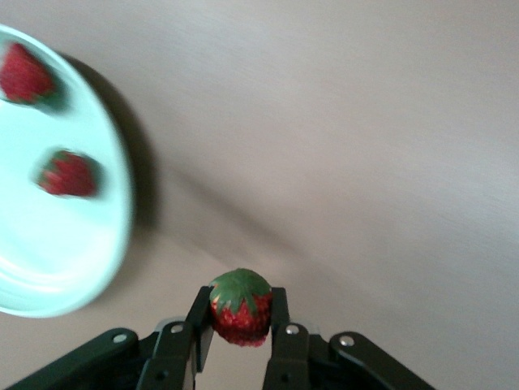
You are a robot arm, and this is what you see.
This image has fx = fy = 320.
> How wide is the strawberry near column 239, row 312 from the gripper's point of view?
Approximately 1.1 inches.
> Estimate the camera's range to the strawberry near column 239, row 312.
Approximately 5.2 inches.
